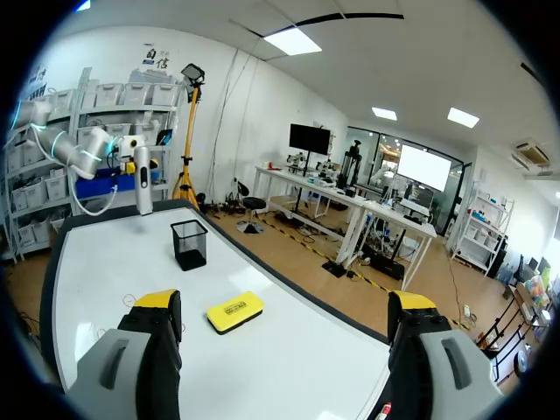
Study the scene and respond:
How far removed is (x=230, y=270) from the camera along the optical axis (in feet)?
1.440

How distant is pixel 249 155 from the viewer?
9.953 feet

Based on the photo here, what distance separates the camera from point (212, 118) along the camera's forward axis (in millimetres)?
2251

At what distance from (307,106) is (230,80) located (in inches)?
80.25

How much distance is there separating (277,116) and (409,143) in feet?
13.340

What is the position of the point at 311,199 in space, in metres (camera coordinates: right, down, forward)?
(0.621, -0.346, 4.163)

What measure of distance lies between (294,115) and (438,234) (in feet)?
17.610

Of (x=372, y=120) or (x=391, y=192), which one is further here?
(x=372, y=120)

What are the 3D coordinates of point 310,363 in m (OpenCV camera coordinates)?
(0.044, 0.256, 0.238)

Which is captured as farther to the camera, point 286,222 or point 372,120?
point 372,120

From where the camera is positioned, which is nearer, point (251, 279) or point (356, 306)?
point (251, 279)

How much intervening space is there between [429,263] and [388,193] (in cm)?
142.5

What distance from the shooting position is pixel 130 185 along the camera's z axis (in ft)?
4.515

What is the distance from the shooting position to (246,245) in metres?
1.995

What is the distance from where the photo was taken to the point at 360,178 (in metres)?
5.552

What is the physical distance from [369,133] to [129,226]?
20.299 feet

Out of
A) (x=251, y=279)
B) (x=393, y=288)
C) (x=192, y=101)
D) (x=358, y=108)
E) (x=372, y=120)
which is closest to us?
(x=251, y=279)

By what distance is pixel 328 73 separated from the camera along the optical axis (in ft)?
8.056

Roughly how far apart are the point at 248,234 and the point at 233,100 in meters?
2.022

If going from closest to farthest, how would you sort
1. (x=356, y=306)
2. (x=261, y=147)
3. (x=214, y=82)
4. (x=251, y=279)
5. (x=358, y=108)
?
1. (x=251, y=279)
2. (x=356, y=306)
3. (x=214, y=82)
4. (x=261, y=147)
5. (x=358, y=108)

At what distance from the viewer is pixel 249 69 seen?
227.7 cm

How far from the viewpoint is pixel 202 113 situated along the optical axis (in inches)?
82.79

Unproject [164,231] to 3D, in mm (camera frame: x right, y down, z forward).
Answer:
(-401, 58, 523)
